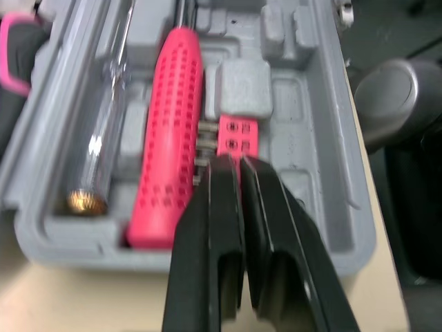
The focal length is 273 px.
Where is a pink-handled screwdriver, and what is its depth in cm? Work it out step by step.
Position in the image: (170, 131)
Endpoints: (147, 121), (198, 130)
Span in the image = √((198 − 147)² + (130 − 121)²) = 52 px
Real span ≈ 2.2 cm
Distance = focal length × real span ÷ span in the image = 273 × 2.2 ÷ 52 = 11.6 cm
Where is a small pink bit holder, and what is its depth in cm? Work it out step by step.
Position in the image: (235, 135)
Endpoints: (217, 146), (258, 150)
Span in the image = √((258 − 217)² + (150 − 146)²) = 41 px
Real span ≈ 1.6 cm
Distance = focal length × real span ÷ span in the image = 273 × 1.6 ÷ 41 = 10.7 cm
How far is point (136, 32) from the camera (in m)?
0.129
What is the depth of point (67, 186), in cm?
10.3
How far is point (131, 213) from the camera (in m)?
0.110
